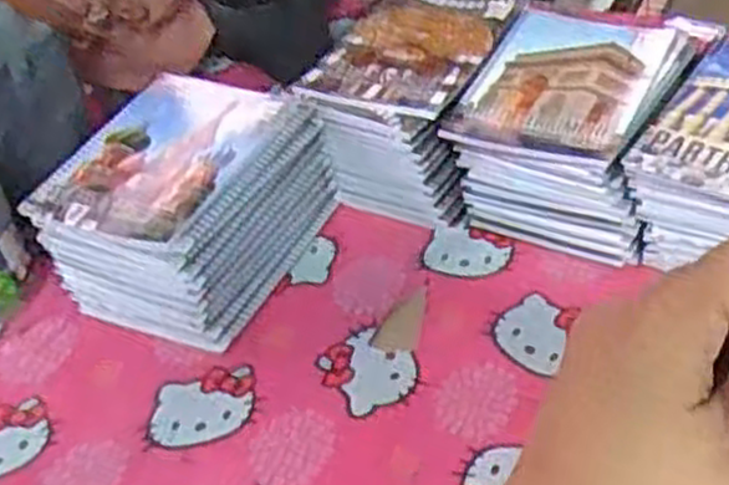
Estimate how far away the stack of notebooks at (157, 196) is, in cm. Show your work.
Edge pixels: (82, 313), (307, 105)
Actual size ≈ 26.8 cm
Apparent size = √((307 − 82)² + (313 − 105)²) = 306 px
Focal length ≈ 970 px
Depth = focal length × actual size ÷ apparent size = 970 × 26.8 ÷ 306 = 85.0 cm
